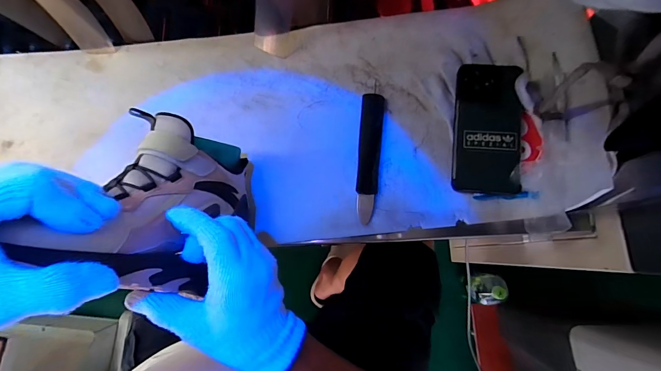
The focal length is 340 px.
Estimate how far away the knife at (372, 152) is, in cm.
43.5
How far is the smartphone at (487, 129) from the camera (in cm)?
42.0
